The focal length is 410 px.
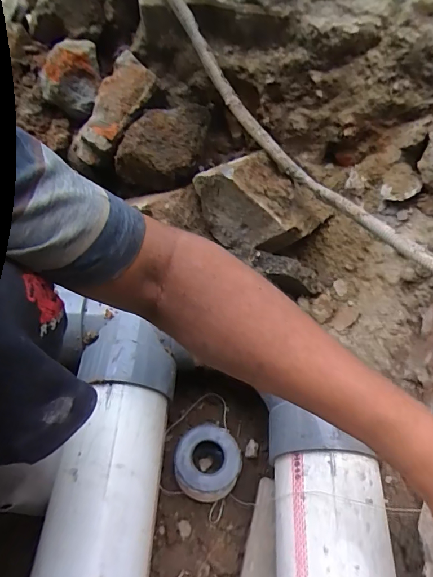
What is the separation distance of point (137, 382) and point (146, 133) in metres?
0.368

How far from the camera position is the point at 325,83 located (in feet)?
1.941

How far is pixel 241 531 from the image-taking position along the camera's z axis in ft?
1.752

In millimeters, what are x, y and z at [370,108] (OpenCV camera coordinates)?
(222, -259, 593)

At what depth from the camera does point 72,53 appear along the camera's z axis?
2.001 feet

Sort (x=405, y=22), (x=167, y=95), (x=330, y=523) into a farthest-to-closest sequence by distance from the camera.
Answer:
1. (x=167, y=95)
2. (x=405, y=22)
3. (x=330, y=523)

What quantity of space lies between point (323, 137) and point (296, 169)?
0.305 ft

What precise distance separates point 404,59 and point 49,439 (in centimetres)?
60.5

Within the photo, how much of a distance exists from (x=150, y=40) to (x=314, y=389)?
591mm

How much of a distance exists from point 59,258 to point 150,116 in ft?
1.484

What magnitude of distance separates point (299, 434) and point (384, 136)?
1.474 feet

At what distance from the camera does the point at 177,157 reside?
0.633 metres

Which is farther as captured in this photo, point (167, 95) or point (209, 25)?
point (167, 95)

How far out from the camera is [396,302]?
63.2 centimetres

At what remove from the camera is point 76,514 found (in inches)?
15.58

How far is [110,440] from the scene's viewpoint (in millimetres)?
440

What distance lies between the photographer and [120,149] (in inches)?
24.48

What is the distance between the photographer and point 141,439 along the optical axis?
451mm

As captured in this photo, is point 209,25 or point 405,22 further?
point 209,25

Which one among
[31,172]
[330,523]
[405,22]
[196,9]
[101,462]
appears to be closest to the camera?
[31,172]

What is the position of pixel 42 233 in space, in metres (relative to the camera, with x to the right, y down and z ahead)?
(-0.100, -0.031, 0.237)

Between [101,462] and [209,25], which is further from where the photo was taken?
[209,25]

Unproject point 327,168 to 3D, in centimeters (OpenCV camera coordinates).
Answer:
(18.3, -19.8, 68.0)
